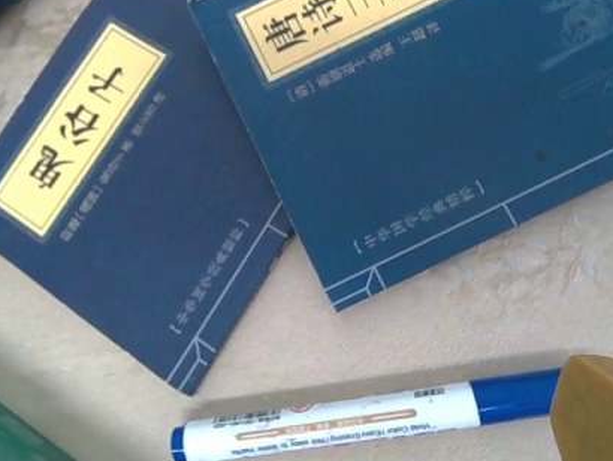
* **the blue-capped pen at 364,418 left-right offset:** right by 0.034 metres
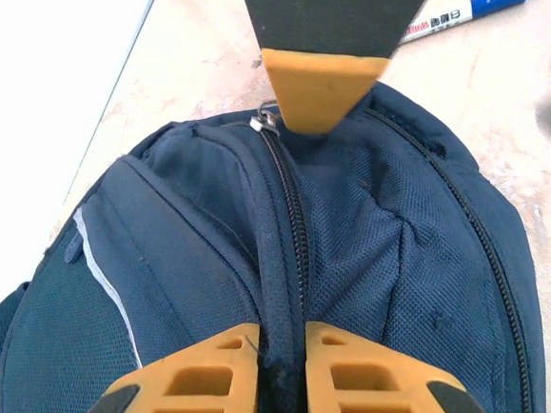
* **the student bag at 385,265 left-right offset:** right by 0.032 metres
